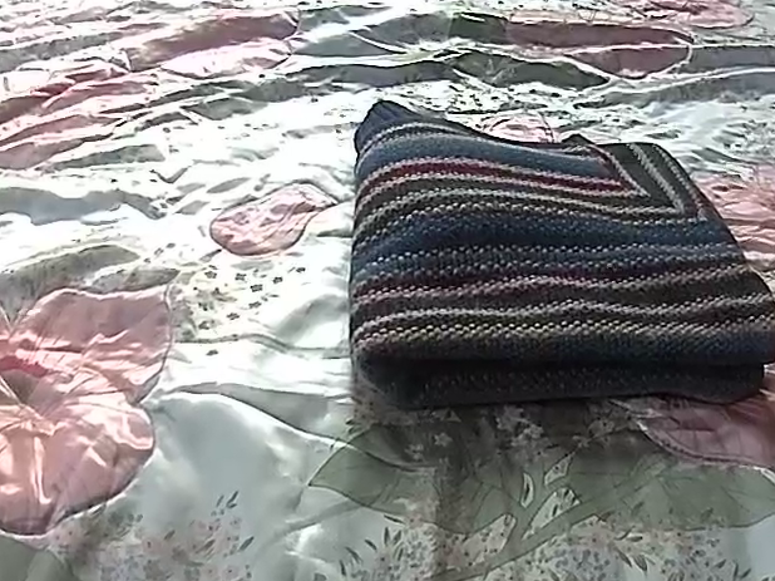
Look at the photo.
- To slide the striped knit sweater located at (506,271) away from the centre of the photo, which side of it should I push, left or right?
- left
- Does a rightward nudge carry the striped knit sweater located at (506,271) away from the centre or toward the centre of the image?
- away from the centre
